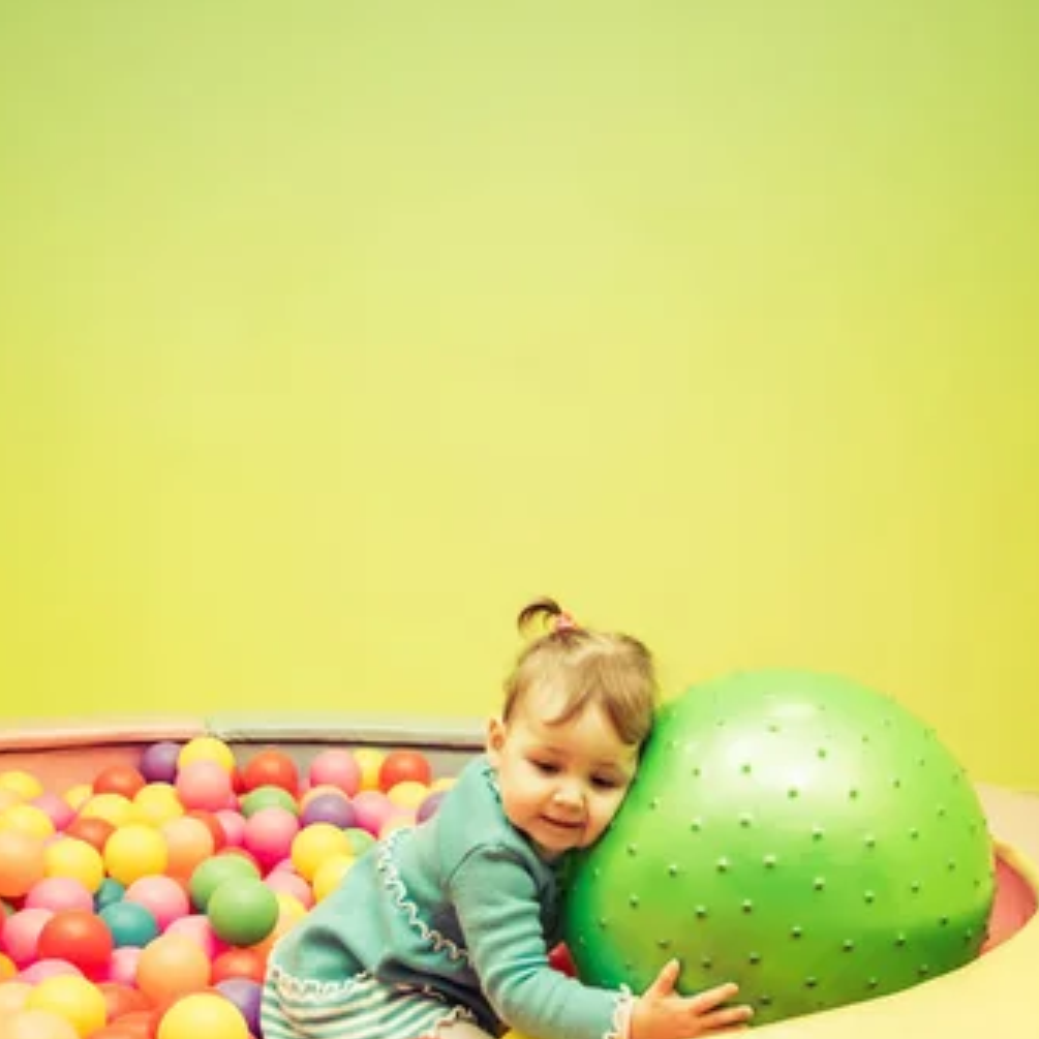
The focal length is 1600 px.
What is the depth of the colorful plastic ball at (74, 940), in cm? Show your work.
Edges: (39, 932), (111, 960)
Physical span ≈ 8.9 cm
Apparent span = sqrt((111 - 39)^2 + (960 - 932)^2) = 77 px
Distance = focal length * physical span / apparent span = 1600 * 8.9 / 77 = 184.9 cm
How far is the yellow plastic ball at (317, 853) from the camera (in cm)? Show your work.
Edges: (291, 865), (344, 830)
Physical span ≈ 8.6 cm
Apparent span = sqrt((344 - 291)^2 + (865 - 830)^2) = 64 px
Distance = focal length * physical span / apparent span = 1600 * 8.6 / 64 = 215.0 cm
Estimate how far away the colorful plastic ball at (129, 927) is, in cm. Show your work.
Edges: (102, 921), (157, 921)
Physical span ≈ 6.8 cm
Apparent span = 157 - 102 = 55 px
Distance = focal length * physical span / apparent span = 1600 * 6.8 / 55 = 197.8 cm
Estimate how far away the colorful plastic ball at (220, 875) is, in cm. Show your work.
Edges: (189, 896), (253, 861)
Physical span ≈ 9.4 cm
Apparent span = sqrt((253 - 189)^2 + (896 - 861)^2) = 73 px
Distance = focal length * physical span / apparent span = 1600 * 9.4 / 73 = 206.0 cm
